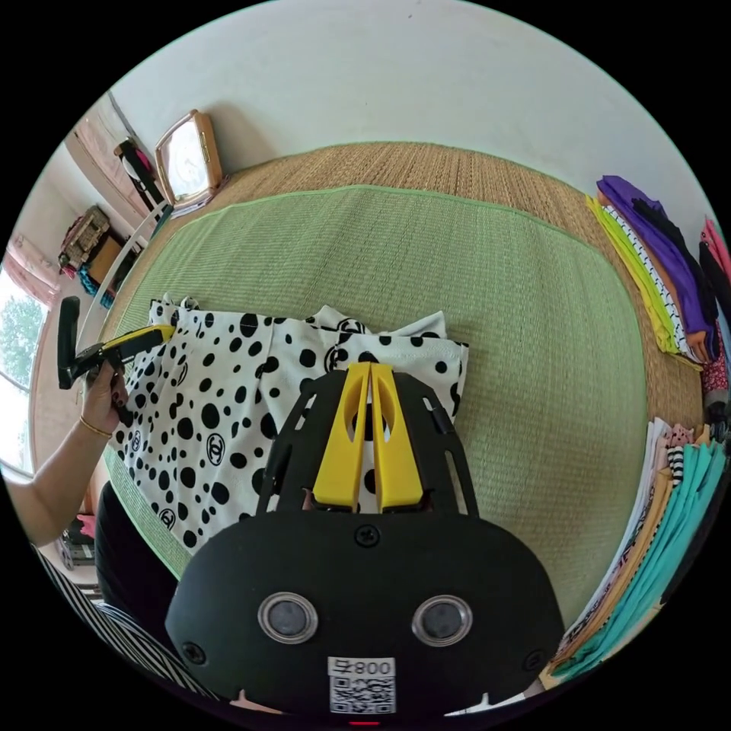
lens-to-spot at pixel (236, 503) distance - 18 cm
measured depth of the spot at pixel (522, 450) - 16 cm
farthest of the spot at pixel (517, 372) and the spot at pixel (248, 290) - the spot at pixel (248, 290)
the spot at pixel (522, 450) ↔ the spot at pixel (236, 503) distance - 30 cm
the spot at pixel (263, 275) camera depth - 28 cm
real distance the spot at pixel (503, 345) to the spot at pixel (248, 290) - 34 cm
